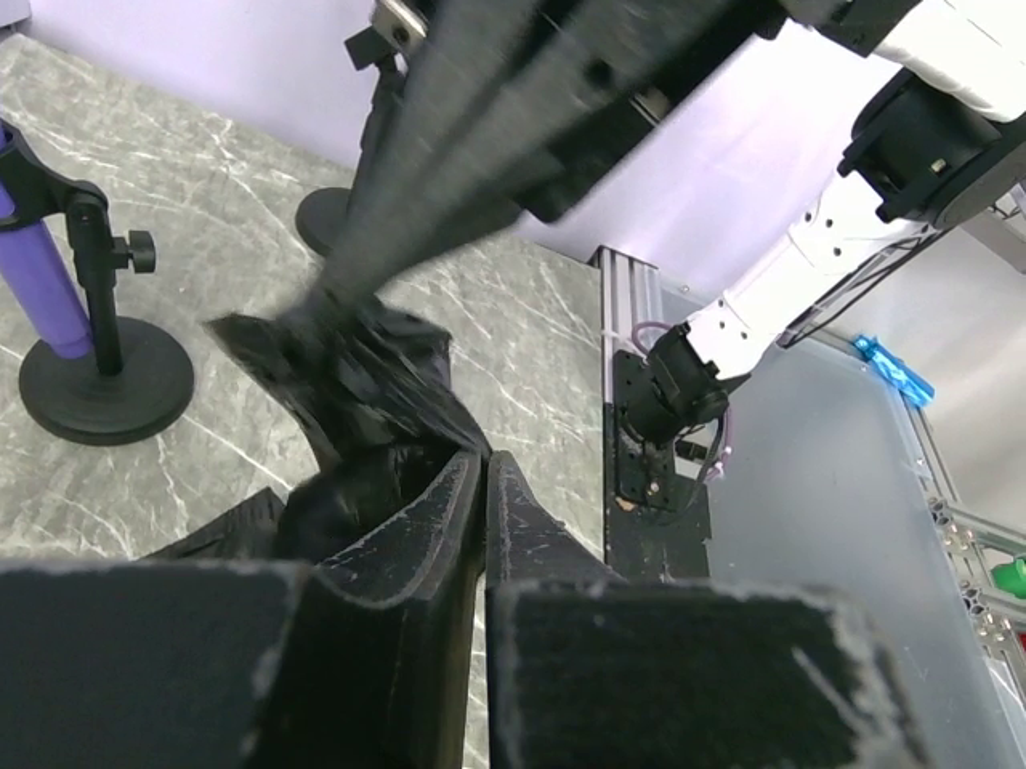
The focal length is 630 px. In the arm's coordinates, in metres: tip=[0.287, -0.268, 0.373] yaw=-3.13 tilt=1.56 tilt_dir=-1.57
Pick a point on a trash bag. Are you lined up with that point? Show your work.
Trash bag: pixel (379, 412)
Going straight down, the gripper lands at: (304, 731)
Gap right in the picture ≈ -0.026 m, ignoring height (the point only appears right of the landing spot because of the viewpoint)
Gap up in the picture ≈ 0.009 m
Picture right, in the arm's axes = (cos(yaw), sin(yaw)) = (cos(-3.13), sin(-3.13)) = (-1.000, -0.012)
Picture up, in the arm's axes = (-sin(yaw), cos(yaw)) = (0.012, -1.000)
Move = gap right × picture right + gap up × picture up = -0.026 × (-1.000, -0.012) + 0.009 × (0.012, -1.000) = (0.026, -0.009) m
Goal = tip + move = (0.287, -0.268) + (0.026, -0.009) = (0.313, -0.277) m
Length of the move = √(0.026² + (-0.009)²) = 0.028 m
Lined up (within 0.02 m)? 0.028 ≥ 0.02, so no
